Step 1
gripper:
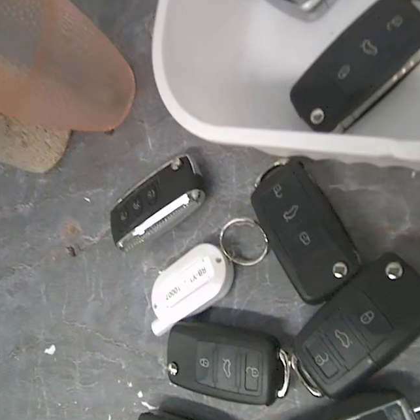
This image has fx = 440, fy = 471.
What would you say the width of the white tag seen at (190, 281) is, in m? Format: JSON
{"answer_m": 0.032}
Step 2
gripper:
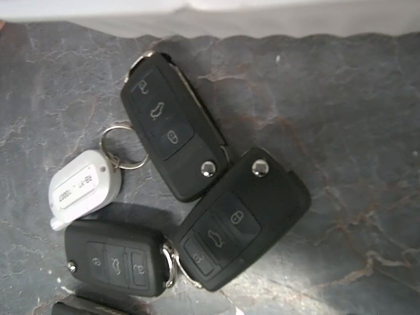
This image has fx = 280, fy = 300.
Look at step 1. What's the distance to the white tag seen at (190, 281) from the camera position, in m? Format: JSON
{"answer_m": 0.241}
